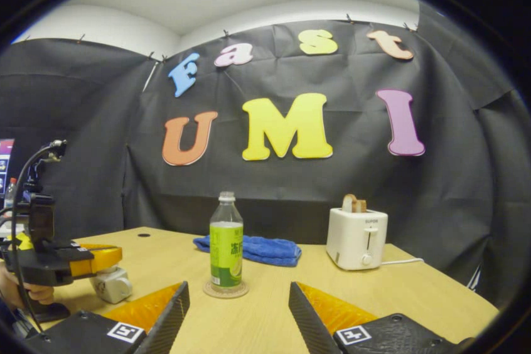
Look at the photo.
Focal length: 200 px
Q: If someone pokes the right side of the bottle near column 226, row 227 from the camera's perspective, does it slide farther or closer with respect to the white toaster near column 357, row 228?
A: Farther
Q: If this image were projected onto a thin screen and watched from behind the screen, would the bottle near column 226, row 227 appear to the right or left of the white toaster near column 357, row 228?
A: Right
